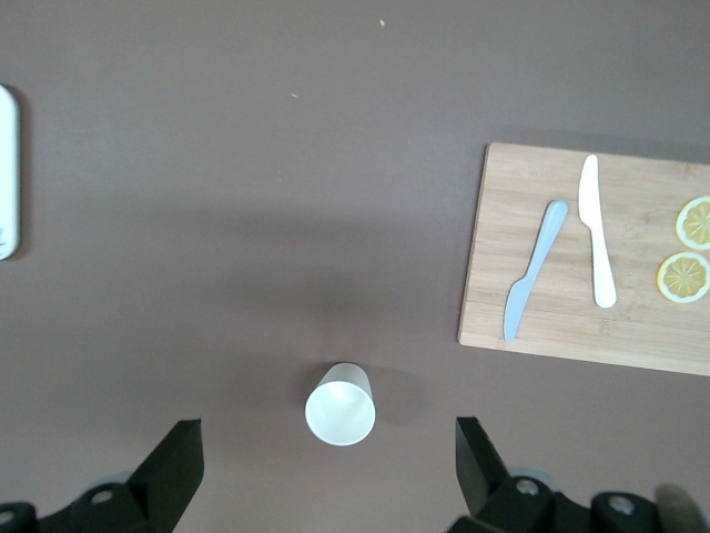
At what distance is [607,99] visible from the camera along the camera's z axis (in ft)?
1.552

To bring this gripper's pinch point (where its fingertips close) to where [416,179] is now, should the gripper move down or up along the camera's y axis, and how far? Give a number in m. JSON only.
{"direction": "up", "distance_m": 0.163}

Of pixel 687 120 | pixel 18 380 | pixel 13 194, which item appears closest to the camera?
pixel 687 120

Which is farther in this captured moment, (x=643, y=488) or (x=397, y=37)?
(x=643, y=488)

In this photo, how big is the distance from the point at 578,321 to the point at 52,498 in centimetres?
74.9

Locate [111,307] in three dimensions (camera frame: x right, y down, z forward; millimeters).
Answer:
(-319, 50, 553)

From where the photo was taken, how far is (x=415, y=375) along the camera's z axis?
21.20 inches

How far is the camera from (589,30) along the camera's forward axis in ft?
1.521

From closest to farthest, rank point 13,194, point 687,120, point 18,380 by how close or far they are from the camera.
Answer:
point 687,120 → point 13,194 → point 18,380

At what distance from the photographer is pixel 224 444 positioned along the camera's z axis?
0.571 meters

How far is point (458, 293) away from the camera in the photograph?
51.8cm

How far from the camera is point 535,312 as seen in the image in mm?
509

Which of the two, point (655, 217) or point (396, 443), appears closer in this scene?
point (655, 217)

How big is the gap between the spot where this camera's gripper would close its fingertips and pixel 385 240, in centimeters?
36.5

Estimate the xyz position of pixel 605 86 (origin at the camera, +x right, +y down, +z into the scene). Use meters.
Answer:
(0.274, -0.202, 0.471)

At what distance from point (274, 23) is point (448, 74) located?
206 millimetres

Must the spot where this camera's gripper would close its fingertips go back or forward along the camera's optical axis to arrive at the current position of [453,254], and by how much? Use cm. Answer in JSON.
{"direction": "forward", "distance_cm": 34.7}

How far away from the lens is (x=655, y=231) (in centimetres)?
48.5

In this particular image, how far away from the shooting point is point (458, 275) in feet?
1.688

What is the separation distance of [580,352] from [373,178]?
0.325 m

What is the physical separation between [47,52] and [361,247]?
1.448 ft

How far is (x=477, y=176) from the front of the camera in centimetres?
49.5

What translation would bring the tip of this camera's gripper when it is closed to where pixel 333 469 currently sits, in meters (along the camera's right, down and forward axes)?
(-0.021, 0.206, 0.403)

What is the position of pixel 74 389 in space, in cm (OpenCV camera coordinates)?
(-38.2, 16.3, 57.5)

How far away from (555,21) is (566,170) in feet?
0.529

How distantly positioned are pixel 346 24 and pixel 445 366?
418mm

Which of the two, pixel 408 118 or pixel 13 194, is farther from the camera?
pixel 13 194
